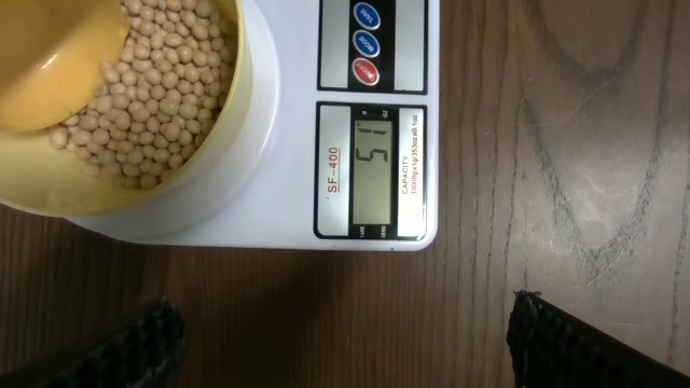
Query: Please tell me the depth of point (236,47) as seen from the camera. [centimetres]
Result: Roughly 15.1 centimetres.
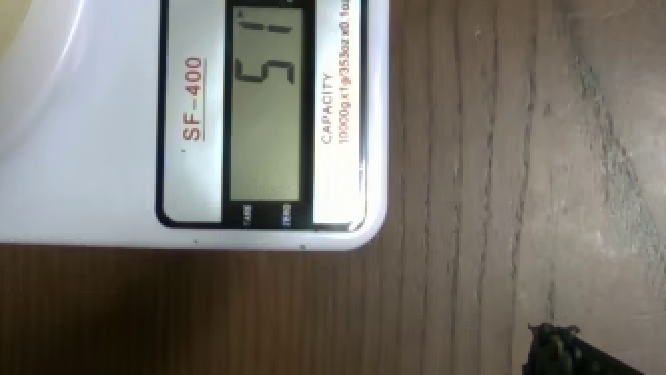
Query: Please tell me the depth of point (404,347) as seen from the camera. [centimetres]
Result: Roughly 19.6 centimetres.
